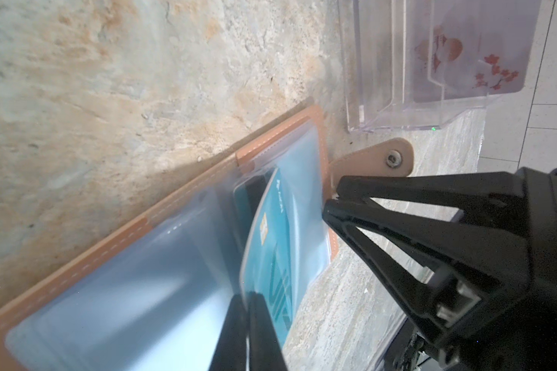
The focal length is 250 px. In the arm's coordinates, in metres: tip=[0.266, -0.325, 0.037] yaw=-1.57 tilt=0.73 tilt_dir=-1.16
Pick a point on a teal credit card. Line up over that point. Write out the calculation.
Teal credit card: at (266, 257)
Where the gripper would land: (217, 275)
Error right in the image ≈ 0.016 m
Error up in the image ≈ 0.007 m
Image right, in the arm's axes = (cos(yaw), sin(yaw)) = (cos(-1.57), sin(-1.57)) = (0.001, -1.000)
Image up, in the arm's axes = (-sin(yaw), cos(yaw)) = (1.000, 0.001)
Move = error right × image right + error up × image up = 0.016 × (0.001, -1.000) + 0.007 × (1.000, 0.001) = (0.007, -0.016) m
Goal = tip + move = (0.266, -0.325) + (0.007, -0.016) = (0.273, -0.341) m
Distance to move = √(0.007² + (-0.016)²) = 0.017 m
Already lined up (within 0.02 m)? 0.017 < 0.02, so yes
